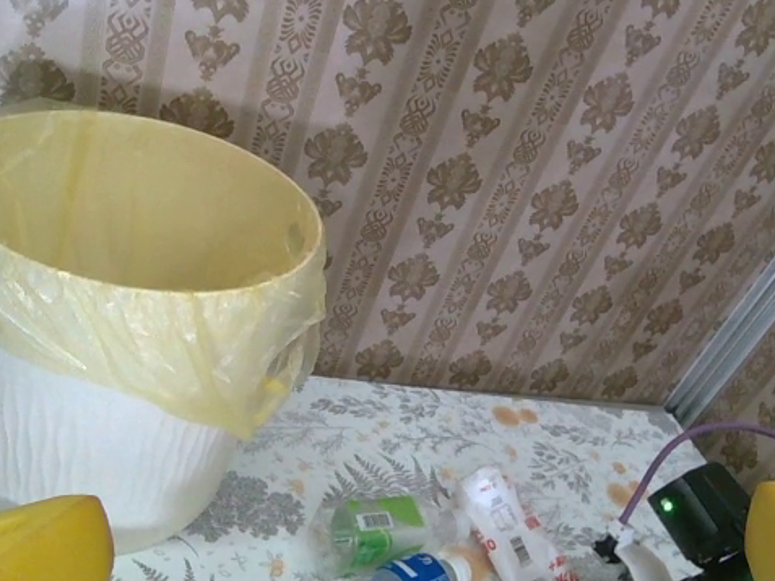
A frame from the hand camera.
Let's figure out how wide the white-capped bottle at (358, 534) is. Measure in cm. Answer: Width-wise, the white-capped bottle at (358, 534) comes in at 5.6 cm.
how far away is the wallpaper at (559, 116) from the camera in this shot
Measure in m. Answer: Relative to the camera, the wallpaper at (559, 116) sits at a depth of 0.708 m.
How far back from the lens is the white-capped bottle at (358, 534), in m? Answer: The camera is separated from the white-capped bottle at (358, 534) by 0.574 m.
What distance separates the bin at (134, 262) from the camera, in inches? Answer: The depth of the bin at (134, 262) is 24.6 in.
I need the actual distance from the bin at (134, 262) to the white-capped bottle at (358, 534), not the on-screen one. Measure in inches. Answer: Taking depth into account, the bin at (134, 262) and the white-capped bottle at (358, 534) are 13.4 in apart.
